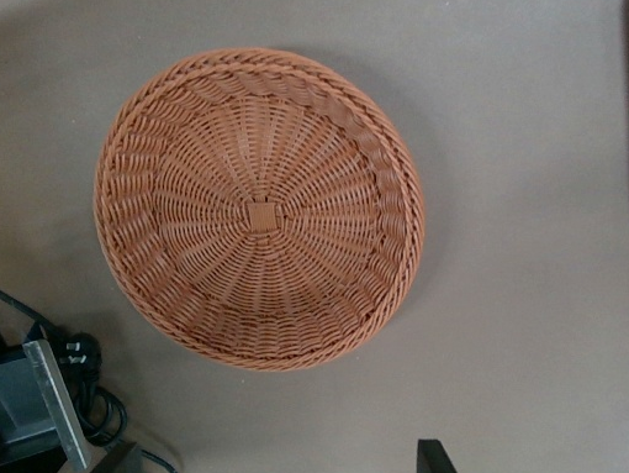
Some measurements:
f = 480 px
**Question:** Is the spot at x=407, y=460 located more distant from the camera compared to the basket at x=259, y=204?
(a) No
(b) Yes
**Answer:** b

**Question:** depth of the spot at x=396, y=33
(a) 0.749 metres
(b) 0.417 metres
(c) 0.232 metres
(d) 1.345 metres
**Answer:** b

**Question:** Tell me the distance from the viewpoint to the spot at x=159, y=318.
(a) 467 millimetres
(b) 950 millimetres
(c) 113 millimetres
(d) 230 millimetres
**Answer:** a

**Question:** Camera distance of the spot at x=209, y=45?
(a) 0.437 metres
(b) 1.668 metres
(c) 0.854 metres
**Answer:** a

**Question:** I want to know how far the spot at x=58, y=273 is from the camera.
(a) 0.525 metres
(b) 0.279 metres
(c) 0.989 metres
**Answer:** a

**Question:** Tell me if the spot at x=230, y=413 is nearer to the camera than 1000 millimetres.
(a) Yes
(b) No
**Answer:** a

